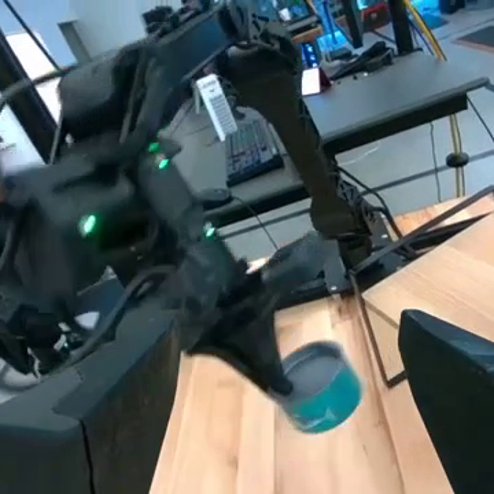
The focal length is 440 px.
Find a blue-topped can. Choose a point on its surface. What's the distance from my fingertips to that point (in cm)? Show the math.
Where the fingertips would meet: pixel (295, 326), depth ≈ 10.9 cm
Blue-topped can: pixel (320, 404), depth ≈ 31.8 cm
Forward = object depth − fingertip depth = 31.8 − 10.9 = 20.9 cm
Right of the fingertips ≈ 3.8 cm
Down from the fingertips ≈ 9.1 cm
Total distance = √(forward² + right² + down²) = √(20.9² + 3.8² + 9.1²) = 23.1 cm
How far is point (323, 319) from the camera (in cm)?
70.3
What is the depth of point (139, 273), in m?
0.304
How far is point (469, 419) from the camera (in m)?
0.078
